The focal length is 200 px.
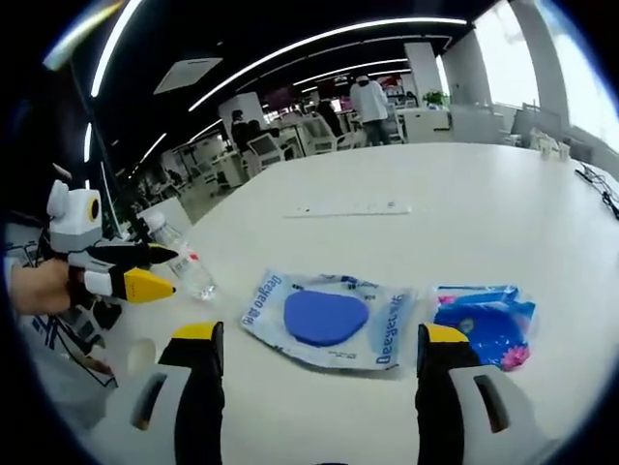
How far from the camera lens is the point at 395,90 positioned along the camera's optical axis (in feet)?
13.83

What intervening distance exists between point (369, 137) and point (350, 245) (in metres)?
2.69

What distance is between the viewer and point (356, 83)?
82.06 inches

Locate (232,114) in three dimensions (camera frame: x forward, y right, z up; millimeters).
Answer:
(2859, -1496, 2104)

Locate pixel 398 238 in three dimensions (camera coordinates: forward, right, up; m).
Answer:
(0.322, 0.135, -0.005)

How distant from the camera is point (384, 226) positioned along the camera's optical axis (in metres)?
0.36

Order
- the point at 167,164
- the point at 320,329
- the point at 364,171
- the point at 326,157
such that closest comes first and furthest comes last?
the point at 320,329, the point at 364,171, the point at 326,157, the point at 167,164

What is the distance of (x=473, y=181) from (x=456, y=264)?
31.4 centimetres

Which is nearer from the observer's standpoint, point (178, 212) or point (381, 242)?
point (381, 242)

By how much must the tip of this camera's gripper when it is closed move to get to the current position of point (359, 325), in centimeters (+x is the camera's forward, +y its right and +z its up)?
(8.1, 3.4, -4.4)

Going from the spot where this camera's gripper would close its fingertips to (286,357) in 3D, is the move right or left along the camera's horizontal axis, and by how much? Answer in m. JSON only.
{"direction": "left", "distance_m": 0.049}

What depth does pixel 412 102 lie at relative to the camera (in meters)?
3.88

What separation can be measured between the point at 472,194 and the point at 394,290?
32.9 cm

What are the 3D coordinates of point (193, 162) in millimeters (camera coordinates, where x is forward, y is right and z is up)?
(4861, -3646, 2146)

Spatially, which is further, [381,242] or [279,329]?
[381,242]

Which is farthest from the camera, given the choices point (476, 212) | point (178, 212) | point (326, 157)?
point (178, 212)

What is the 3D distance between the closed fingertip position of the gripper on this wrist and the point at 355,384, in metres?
0.10

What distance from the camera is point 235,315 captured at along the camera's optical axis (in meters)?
0.28

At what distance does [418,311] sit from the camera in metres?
0.21

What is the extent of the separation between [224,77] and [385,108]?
371.2 centimetres

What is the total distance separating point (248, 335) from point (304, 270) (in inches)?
5.38

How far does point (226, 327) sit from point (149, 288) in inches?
6.52

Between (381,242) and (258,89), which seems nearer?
(381,242)

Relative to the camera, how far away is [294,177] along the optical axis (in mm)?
771

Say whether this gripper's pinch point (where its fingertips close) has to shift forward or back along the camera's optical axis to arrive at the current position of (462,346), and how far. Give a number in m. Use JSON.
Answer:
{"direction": "back", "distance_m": 0.061}

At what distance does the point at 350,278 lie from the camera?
0.27m

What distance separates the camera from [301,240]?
1.308ft
